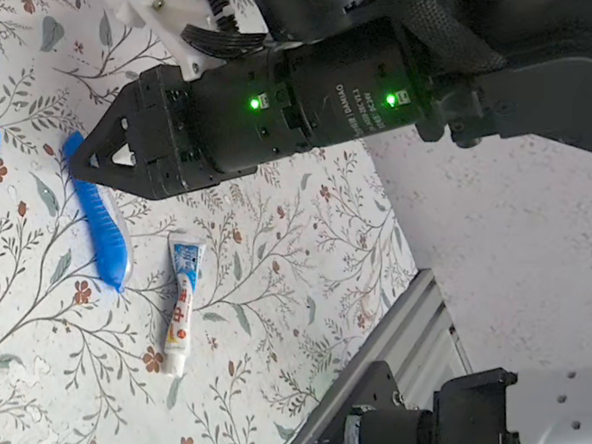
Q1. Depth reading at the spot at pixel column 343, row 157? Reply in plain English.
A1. The spot at pixel column 343, row 157 appears at a camera distance of 71.9 cm.

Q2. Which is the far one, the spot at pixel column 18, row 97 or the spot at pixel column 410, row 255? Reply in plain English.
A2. Out of the spot at pixel column 18, row 97 and the spot at pixel column 410, row 255, the one further from the camera is the spot at pixel column 410, row 255.

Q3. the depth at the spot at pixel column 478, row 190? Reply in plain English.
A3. The distance from the camera to the spot at pixel column 478, row 190 is 80.7 cm.

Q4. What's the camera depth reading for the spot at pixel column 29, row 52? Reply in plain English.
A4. The camera's distance to the spot at pixel column 29, row 52 comes out to 36.0 cm.

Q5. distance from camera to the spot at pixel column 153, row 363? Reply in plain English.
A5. Measured from the camera, the spot at pixel column 153, row 363 is 39.6 cm away.

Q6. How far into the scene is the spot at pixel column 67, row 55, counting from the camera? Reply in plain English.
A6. The camera sees the spot at pixel column 67, row 55 at a depth of 39.0 cm.

